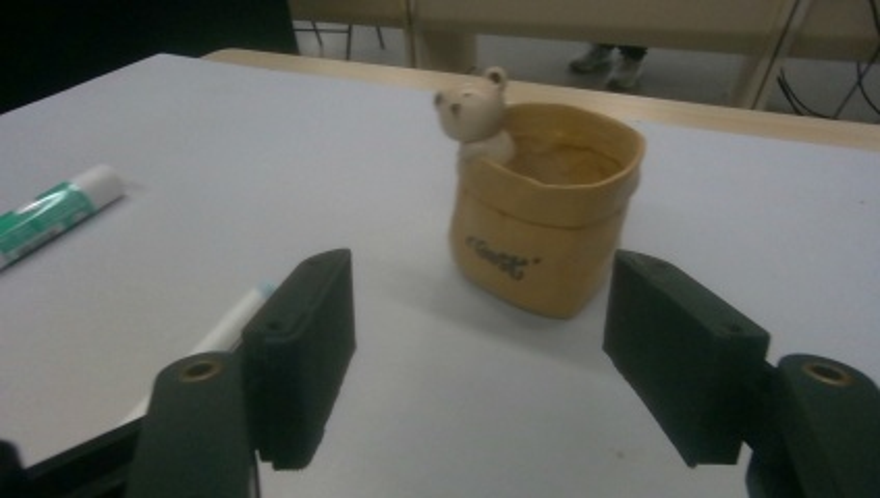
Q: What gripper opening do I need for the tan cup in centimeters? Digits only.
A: 7.2
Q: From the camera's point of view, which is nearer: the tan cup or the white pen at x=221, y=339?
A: tan cup
